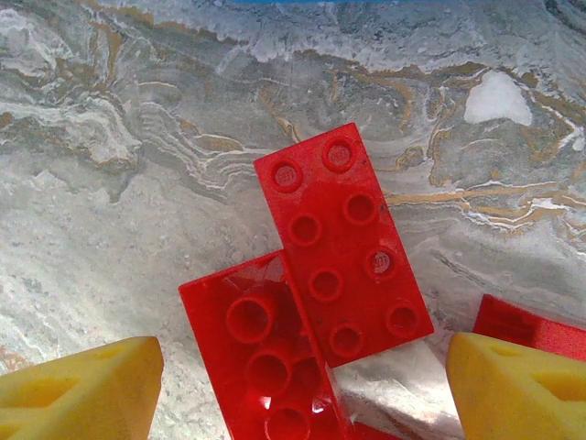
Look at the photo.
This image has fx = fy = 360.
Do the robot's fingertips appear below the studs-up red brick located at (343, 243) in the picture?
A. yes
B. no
A

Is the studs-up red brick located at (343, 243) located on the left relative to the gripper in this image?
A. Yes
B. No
B

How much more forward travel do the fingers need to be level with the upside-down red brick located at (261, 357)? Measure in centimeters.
0.7cm

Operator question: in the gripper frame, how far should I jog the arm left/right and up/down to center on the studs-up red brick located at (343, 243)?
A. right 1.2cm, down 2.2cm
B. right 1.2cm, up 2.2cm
B

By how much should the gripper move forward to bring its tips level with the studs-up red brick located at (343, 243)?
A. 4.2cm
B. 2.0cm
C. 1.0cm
B

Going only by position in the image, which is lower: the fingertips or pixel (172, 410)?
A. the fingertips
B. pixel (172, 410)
B

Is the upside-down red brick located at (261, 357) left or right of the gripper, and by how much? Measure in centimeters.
left 1.2cm

